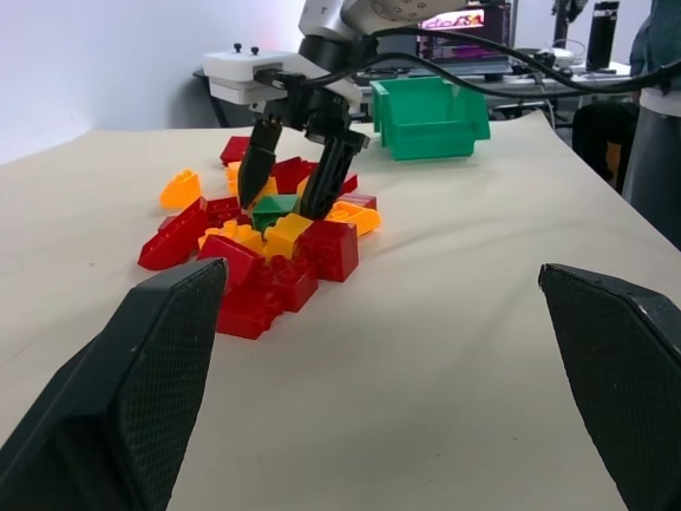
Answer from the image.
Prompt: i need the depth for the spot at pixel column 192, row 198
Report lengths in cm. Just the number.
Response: 44.6

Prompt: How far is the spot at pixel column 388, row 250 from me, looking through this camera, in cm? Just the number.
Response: 35.5

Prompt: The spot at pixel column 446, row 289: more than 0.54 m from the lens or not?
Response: Nope

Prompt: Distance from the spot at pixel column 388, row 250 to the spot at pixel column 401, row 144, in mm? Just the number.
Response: 235

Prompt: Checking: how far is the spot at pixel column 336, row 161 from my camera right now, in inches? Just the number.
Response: 13.1

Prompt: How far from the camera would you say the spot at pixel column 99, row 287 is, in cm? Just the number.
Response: 33.8

